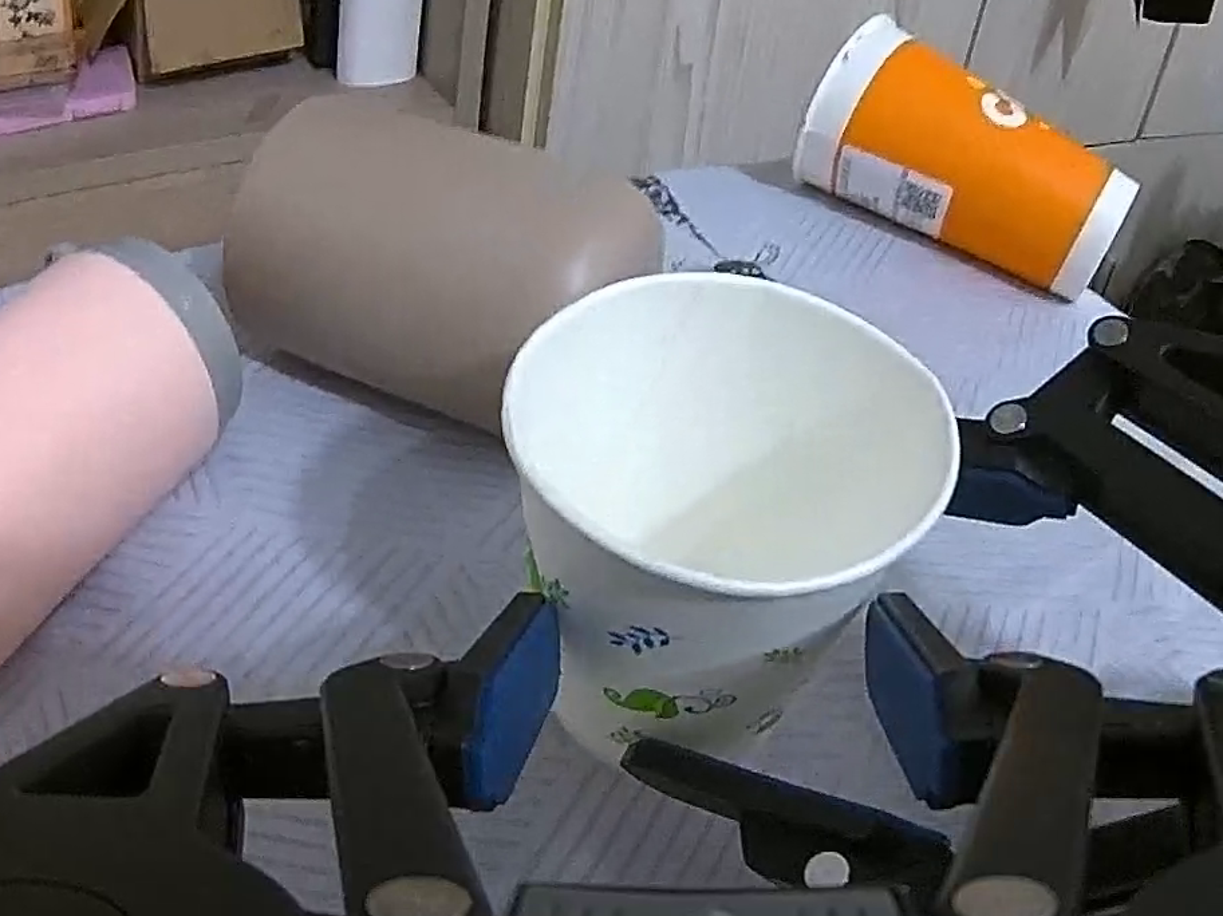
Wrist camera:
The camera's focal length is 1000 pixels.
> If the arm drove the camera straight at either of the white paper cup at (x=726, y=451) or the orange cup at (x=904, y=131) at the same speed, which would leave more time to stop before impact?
the orange cup
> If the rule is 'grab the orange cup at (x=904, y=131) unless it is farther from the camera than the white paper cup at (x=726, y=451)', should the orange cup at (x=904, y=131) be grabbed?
no
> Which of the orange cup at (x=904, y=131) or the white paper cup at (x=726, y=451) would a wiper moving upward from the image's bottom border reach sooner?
the white paper cup
